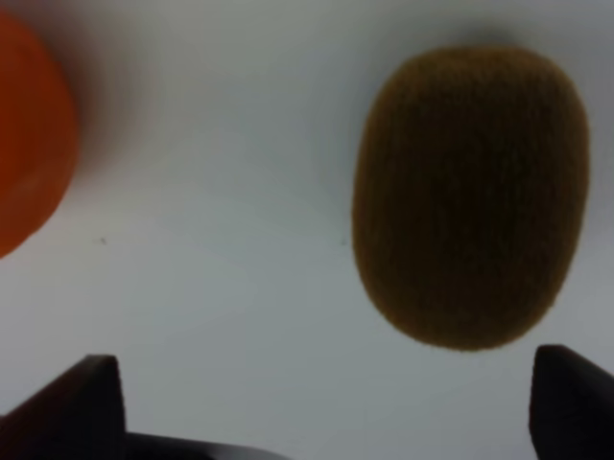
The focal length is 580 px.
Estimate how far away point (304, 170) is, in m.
0.181
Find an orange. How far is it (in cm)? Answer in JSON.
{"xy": [24, 144], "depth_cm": 13.7}
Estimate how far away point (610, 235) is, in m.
0.183
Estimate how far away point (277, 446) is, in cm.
24.1
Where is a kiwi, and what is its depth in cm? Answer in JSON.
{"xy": [471, 191], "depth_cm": 13.2}
